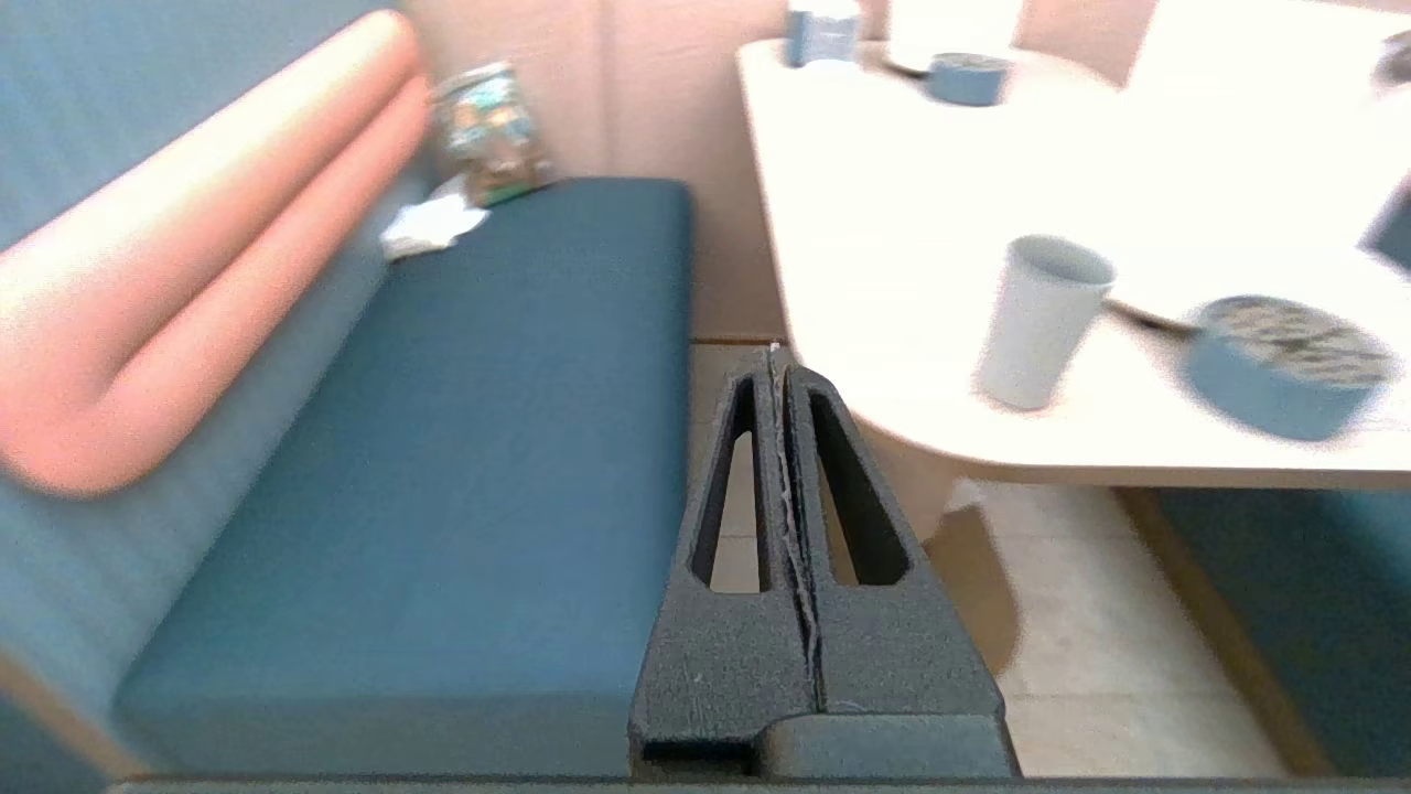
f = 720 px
Edge to edge, how wide is the cup located at (x=1041, y=304)?
(A) 6 cm (B) 1 cm (C) 2 cm (D) 3 cm
Answer: A
depth from camera for the cup located at (x=1041, y=304)
(A) 48 cm (B) 23 cm
Answer: A
How long is the cup located at (x=1041, y=304) from one end to the other?
(A) 13 cm (B) 7 cm
Answer: A
